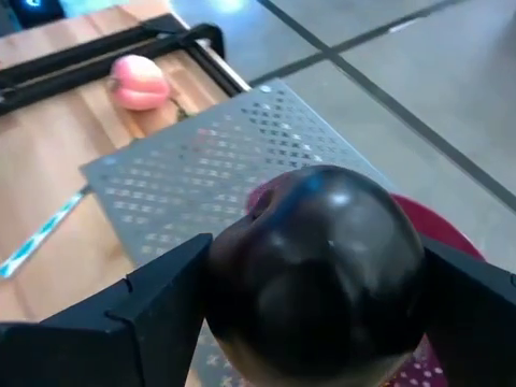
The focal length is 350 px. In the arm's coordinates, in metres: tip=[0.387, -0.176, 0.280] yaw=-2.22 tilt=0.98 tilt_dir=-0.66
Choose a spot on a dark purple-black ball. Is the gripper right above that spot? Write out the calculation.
Dark purple-black ball: at (310, 273)
Spot straight below the gripper: (316, 252)
Gap right in the picture ≈ -0.005 m
Gap up in the picture ≈ -0.019 m
Picture right, in the arm's axes = (cos(yaw), sin(yaw)) = (cos(-2.22), sin(-2.22)) = (-0.605, -0.797)
Picture up, in the arm's axes = (-sin(yaw), cos(yaw)) = (0.797, -0.605)
Move = gap right · picture right + gap up · picture up = -0.005 · (-0.605, -0.797) + (-0.019) · (0.797, -0.605) = (-0.012, 0.015) m
Target = tip + move = (0.387, -0.176) + (-0.012, 0.015) = (0.375, -0.161) m
Distance to move = √((-0.012)² + 0.015²) = 0.019 m
Lined up (within 0.02 m)? 0.019 < 0.02, so yes
